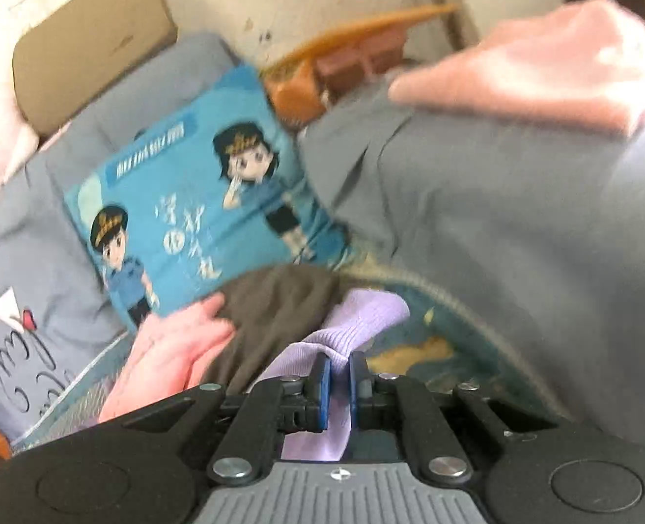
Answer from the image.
- Looking at this photo, what's the depth of point (303, 235), in millimeters?
- Roughly 524 mm.
- How far would I have to move to get from point (145, 325) to point (483, 144) in a straight line, in millimeters?
- Just about 387 mm.
- Along the viewing direction, how far away is point (145, 325), in millimeters?
- Depth: 382 mm.
- distance from camera to point (92, 151), in millimeters?
- 567 mm, roughly.
